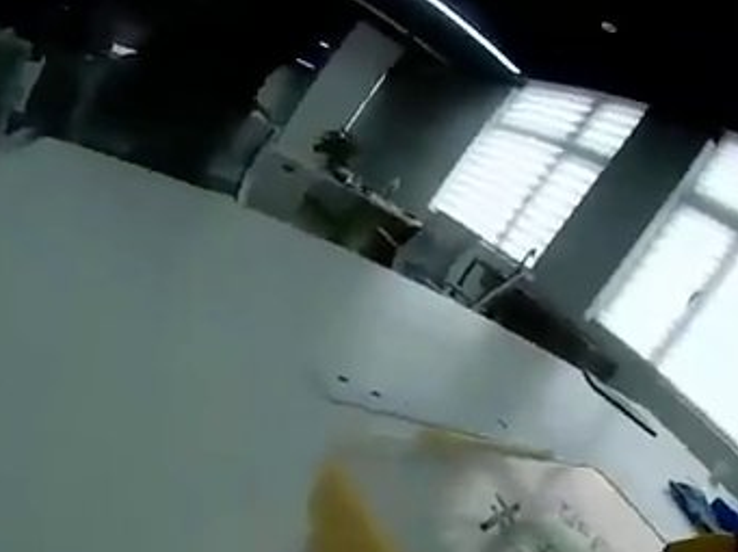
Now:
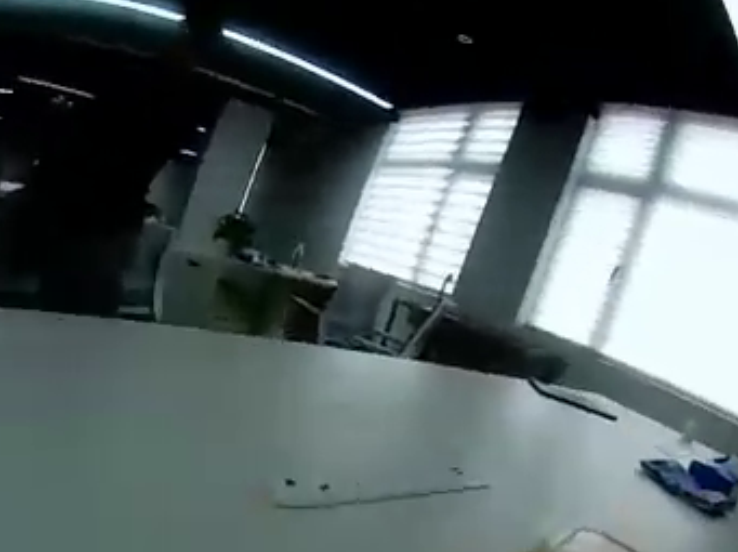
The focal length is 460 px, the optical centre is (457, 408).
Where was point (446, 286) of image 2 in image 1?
[528, 260]
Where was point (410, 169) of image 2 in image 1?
[521, 138]
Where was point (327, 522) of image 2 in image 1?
[370, 427]
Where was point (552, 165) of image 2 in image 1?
[662, 175]
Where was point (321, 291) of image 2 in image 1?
[405, 228]
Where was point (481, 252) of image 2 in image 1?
[570, 237]
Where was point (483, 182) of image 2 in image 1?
[591, 171]
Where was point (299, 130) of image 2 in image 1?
[423, 68]
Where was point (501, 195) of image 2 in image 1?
[603, 188]
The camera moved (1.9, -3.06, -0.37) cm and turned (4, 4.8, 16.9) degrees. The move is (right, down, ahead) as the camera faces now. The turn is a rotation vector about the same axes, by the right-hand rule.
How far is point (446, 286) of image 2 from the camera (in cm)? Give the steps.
Same point in image 1: (528, 260)
Lens distortion: small
Corrected for the turn = (528, 260) rotated by (-4, -4.8, -16.9) degrees = (448, 287)
Parallax in x = 448 - 446 = 2 px, too small to triangulate
Estimated depth ≈ 344.8 cm
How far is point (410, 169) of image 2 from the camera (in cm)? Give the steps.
Same point in image 1: (521, 138)
Lens distortion: too large to triangulate
Estimated depth ≈ 391.5 cm
